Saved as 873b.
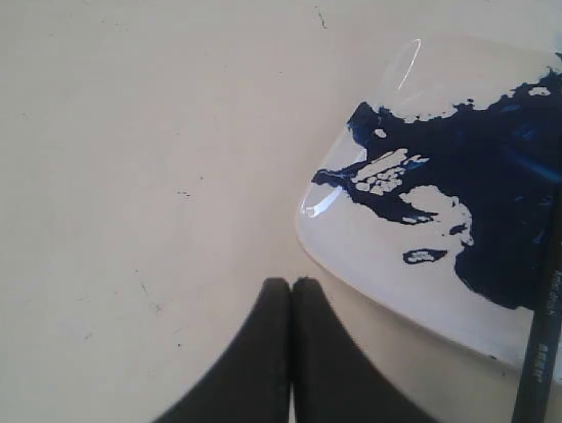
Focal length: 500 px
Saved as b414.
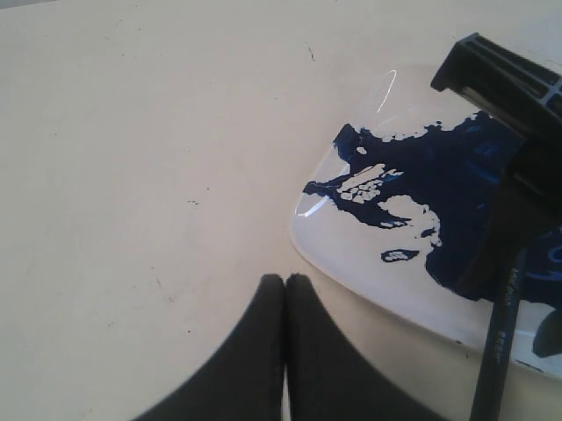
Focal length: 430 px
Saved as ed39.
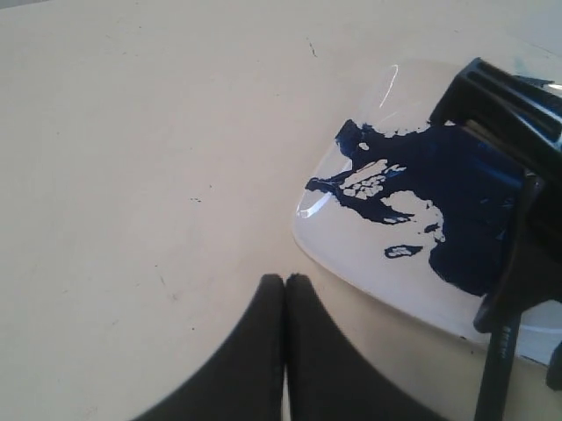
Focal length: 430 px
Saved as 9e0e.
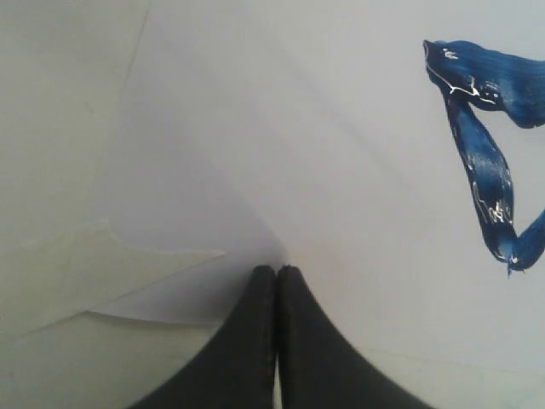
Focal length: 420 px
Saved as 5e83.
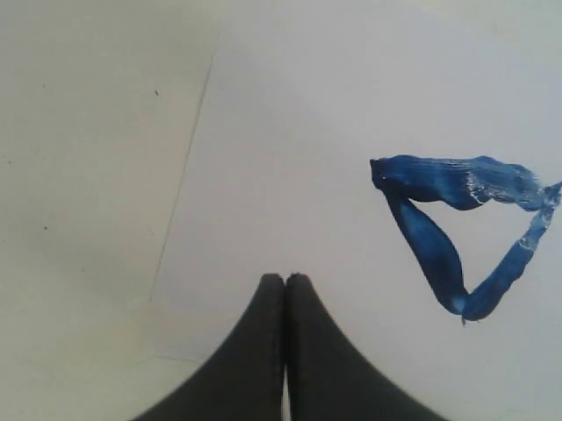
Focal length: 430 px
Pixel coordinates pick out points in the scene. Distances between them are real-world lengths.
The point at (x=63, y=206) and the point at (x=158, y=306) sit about 6 cm from each other.
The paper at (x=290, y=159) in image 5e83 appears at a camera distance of 23 cm.
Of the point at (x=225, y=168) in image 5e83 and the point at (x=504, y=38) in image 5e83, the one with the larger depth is the point at (x=504, y=38) in image 5e83.
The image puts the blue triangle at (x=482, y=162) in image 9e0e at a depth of 18 cm.
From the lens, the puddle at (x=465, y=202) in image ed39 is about 29 cm away.
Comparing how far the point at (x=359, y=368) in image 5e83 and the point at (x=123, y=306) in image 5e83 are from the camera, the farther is the point at (x=123, y=306) in image 5e83.
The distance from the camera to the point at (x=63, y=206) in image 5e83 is 19 cm.
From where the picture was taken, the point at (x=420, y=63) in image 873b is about 37 cm away.
